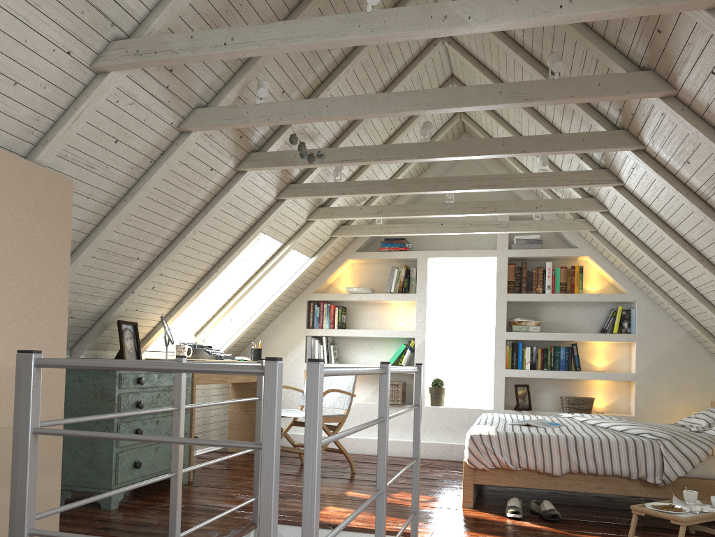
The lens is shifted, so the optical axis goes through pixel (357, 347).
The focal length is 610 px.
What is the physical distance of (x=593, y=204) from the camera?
4.08 m

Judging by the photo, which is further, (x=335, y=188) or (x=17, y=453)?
(x=335, y=188)

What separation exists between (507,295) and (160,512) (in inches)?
134

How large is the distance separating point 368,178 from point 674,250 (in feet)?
7.38

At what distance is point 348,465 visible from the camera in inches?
193

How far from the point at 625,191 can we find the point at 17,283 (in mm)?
3127

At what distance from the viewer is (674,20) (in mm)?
2005

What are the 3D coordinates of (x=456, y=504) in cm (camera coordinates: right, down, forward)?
(58, 92, 362)

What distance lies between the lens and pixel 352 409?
18.5ft

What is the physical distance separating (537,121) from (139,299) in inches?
104

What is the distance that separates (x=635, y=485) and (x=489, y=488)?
1.03 meters

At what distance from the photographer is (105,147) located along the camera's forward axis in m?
2.63

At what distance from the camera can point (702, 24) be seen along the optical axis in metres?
1.84

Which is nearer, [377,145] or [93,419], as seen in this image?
[93,419]

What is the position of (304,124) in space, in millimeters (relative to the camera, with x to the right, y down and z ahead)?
(-310, -1295, 3562)

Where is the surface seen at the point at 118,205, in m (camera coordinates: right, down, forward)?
(-1.16, -0.69, 2.97)

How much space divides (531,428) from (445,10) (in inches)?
95.8

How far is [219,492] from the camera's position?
3762mm

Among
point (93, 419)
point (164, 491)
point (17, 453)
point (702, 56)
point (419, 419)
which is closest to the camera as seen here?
point (17, 453)

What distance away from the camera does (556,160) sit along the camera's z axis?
4.09 metres

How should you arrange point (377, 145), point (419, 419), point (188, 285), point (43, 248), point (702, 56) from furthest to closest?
point (188, 285)
point (377, 145)
point (419, 419)
point (43, 248)
point (702, 56)

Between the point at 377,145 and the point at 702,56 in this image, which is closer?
the point at 702,56

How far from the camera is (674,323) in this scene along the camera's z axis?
497 centimetres
